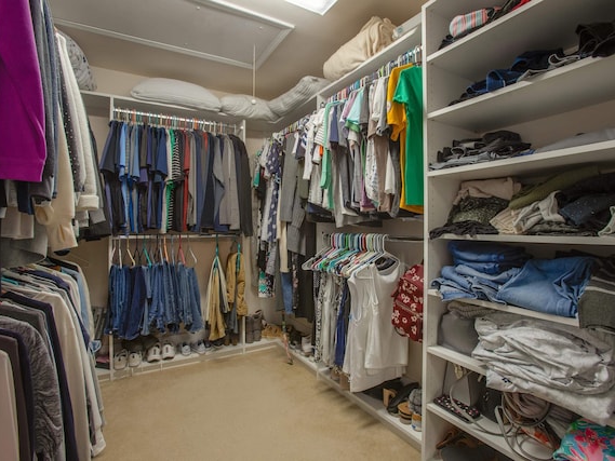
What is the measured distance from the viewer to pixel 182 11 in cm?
202

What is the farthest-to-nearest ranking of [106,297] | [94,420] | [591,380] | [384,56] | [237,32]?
[106,297]
[237,32]
[384,56]
[94,420]
[591,380]

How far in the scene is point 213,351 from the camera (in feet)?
9.52

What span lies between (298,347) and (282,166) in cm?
158

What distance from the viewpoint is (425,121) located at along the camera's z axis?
5.04ft

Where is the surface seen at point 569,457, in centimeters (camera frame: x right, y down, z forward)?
(83, 72, 104)

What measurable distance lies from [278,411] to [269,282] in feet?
3.74

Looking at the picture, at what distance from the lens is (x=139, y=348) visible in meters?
2.68

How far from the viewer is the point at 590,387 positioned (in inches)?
39.6

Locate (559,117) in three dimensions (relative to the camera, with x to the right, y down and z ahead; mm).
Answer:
(1106, -499, 1441)

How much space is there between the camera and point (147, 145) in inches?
98.5

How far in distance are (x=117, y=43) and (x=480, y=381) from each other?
3.19 metres

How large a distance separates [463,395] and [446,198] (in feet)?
3.06

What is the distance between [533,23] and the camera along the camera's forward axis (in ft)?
4.00

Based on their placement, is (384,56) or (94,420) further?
(384,56)

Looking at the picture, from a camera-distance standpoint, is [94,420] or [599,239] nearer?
[599,239]

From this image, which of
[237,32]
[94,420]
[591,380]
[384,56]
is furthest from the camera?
[237,32]

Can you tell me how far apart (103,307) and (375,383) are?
7.71 feet

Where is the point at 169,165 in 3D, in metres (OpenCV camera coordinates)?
(-1.10, -0.51, 2.56)

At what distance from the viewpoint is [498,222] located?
1.37 m

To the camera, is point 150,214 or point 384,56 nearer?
point 384,56

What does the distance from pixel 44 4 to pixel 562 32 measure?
72.7 inches

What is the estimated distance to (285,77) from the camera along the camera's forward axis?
2977mm
